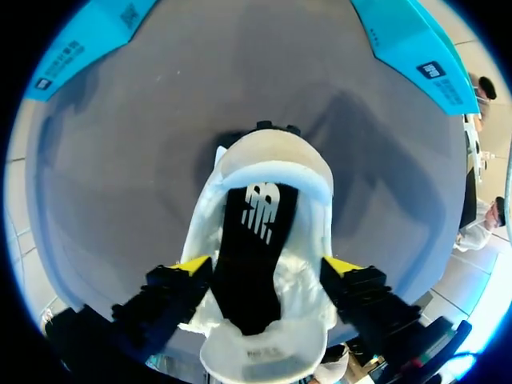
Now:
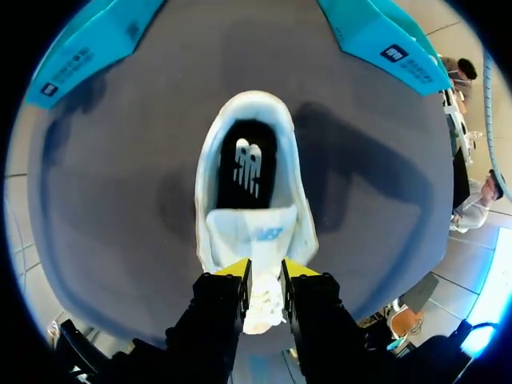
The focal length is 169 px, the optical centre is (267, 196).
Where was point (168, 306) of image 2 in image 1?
hidden
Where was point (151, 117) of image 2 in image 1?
[143, 123]
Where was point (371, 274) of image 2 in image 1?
hidden
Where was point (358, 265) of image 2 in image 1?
hidden
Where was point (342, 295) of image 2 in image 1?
hidden
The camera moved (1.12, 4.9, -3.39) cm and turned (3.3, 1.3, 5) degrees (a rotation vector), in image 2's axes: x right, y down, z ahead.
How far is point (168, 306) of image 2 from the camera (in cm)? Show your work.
Same point in image 1: hidden, so can't triangulate
Estimated depth ~ 20.9 cm
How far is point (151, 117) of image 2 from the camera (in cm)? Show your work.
Same point in image 1: (143, 123)
Lens distortion: too large to triangulate
Estimated depth ~ 17.8 cm
